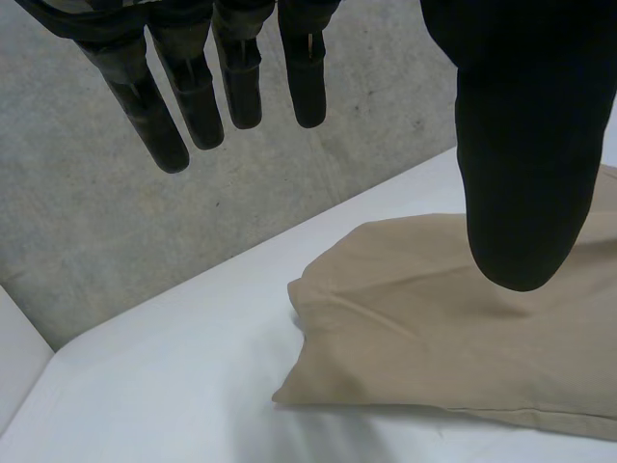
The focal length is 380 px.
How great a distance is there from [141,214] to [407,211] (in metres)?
0.441

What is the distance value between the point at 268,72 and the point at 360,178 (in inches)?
10.04

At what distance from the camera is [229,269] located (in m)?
0.642

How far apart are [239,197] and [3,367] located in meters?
0.414

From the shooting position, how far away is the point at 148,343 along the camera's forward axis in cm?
52.7

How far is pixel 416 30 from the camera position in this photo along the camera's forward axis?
703 mm

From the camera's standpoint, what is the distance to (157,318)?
0.581 m

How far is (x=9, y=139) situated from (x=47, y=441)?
16.70 inches

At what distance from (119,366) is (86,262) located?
0.212 m

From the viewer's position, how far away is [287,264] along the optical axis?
1.945ft

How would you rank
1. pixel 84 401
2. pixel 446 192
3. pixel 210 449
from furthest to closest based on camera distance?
1. pixel 446 192
2. pixel 84 401
3. pixel 210 449

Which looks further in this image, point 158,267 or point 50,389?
point 158,267

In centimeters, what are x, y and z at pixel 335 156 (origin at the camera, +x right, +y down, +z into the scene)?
(5.0, -14.6, 71.1)

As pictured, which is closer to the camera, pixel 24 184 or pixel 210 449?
pixel 210 449

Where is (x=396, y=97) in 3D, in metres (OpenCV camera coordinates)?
(0.167, -0.261, 0.720)

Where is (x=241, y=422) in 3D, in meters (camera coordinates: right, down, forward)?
(-0.065, 0.179, 0.360)

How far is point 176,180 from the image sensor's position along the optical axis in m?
0.638

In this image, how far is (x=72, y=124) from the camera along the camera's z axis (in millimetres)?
574

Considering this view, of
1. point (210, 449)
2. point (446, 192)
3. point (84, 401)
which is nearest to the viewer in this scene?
point (210, 449)

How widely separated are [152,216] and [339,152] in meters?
0.353

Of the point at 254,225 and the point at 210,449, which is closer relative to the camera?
the point at 210,449

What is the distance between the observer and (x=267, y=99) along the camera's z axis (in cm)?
65.3

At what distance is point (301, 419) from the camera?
1.121ft
